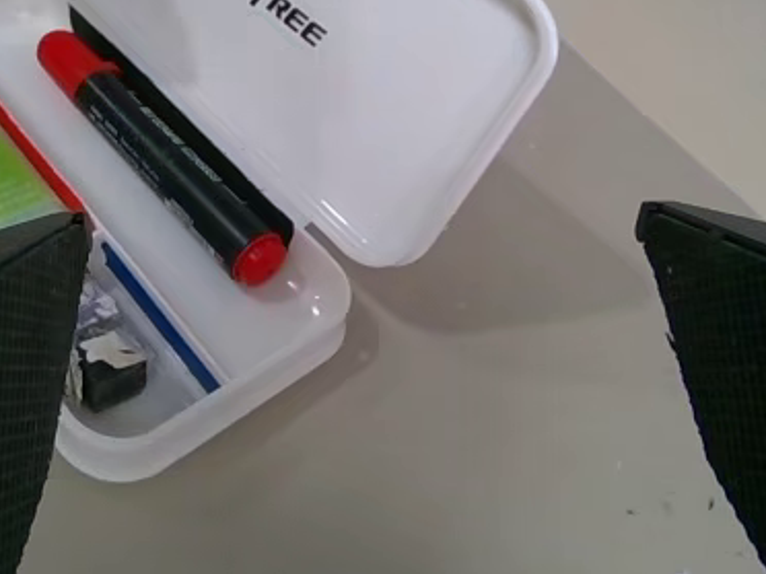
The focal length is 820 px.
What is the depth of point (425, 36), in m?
0.223
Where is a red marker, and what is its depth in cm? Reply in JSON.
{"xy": [241, 241], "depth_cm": 23.6}
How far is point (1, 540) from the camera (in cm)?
7.2
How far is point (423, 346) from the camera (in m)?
0.234
